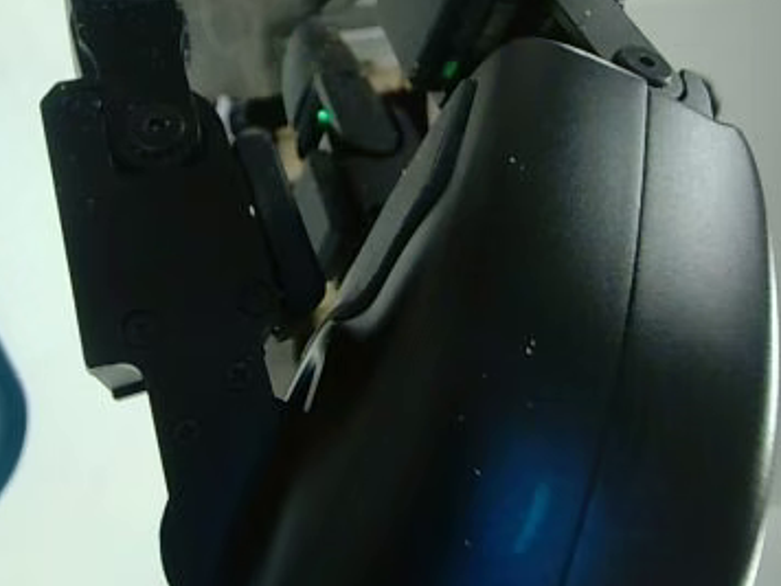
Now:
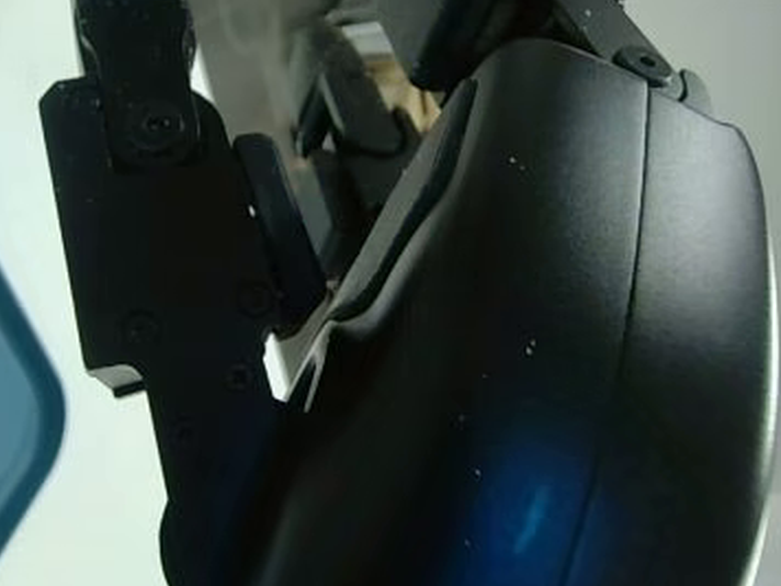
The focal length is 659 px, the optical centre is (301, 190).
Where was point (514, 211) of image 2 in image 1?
on the gripper
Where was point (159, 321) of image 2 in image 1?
on the gripper
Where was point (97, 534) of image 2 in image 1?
[57, 543]
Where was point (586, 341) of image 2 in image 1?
on the gripper
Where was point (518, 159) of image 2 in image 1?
on the gripper
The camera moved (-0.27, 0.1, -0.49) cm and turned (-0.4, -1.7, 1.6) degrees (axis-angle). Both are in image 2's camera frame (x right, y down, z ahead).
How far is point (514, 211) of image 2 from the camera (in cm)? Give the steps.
In image 1: it moves with the camera, so can't triangulate
Estimated depth ≈ 6.7 cm
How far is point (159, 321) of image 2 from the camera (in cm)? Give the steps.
In image 1: it moves with the camera, so can't triangulate
Estimated depth ≈ 7.5 cm
